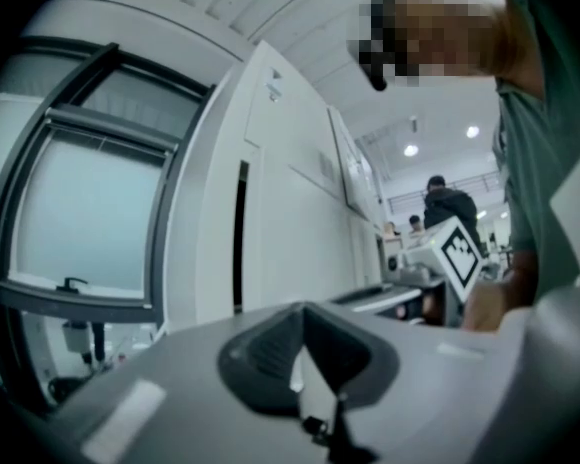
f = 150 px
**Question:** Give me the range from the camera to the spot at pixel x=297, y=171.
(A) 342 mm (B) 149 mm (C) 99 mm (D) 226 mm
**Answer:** D

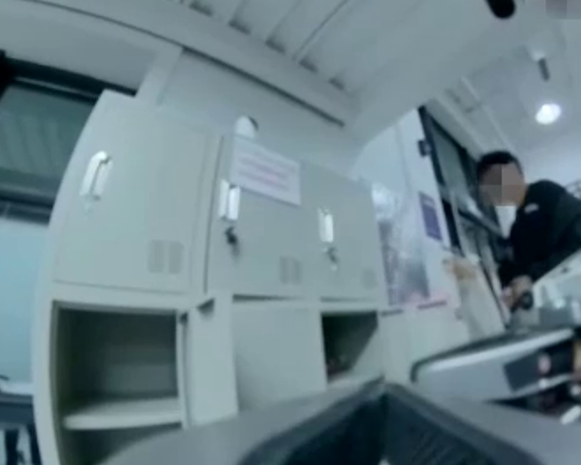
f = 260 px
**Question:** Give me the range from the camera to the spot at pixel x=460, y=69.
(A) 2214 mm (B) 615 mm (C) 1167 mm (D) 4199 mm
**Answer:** C

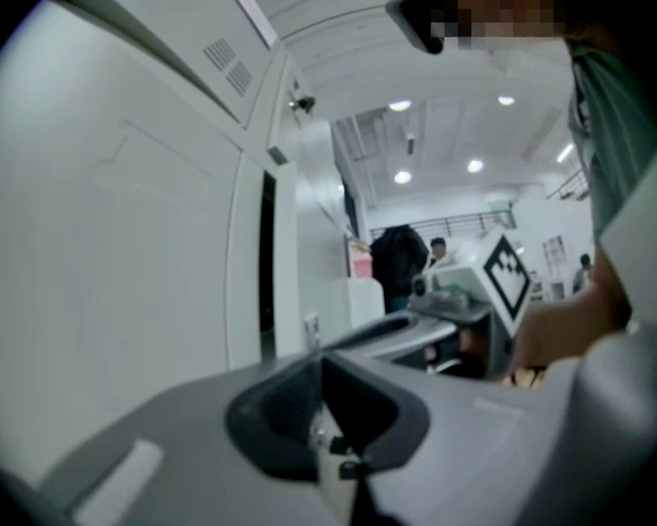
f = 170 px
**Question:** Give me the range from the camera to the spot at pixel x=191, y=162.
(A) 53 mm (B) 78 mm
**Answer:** B

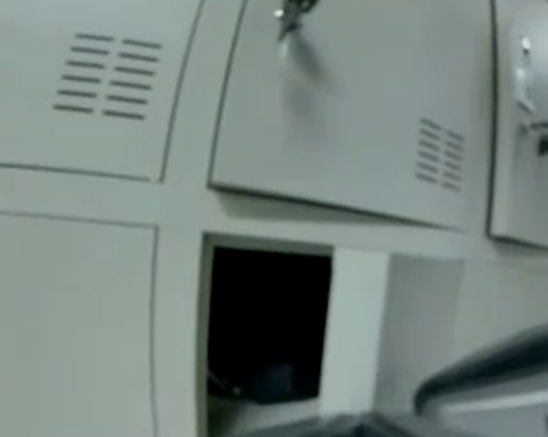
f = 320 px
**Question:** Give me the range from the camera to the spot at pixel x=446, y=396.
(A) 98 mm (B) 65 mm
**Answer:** A

